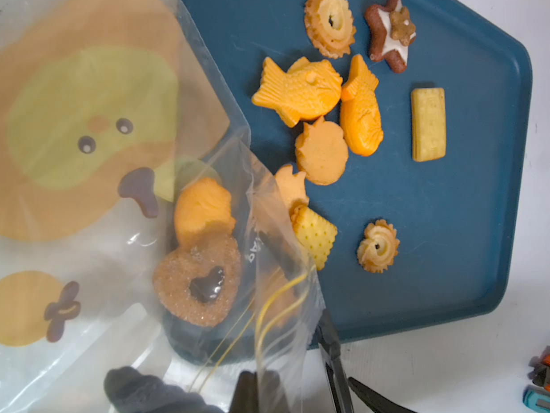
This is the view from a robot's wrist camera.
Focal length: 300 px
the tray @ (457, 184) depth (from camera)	300 millimeters
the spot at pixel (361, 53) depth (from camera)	228 millimeters
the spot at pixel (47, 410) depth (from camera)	147 millimeters
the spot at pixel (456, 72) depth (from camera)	288 millimeters
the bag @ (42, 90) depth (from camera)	136 millimeters
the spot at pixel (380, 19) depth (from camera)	222 millimeters
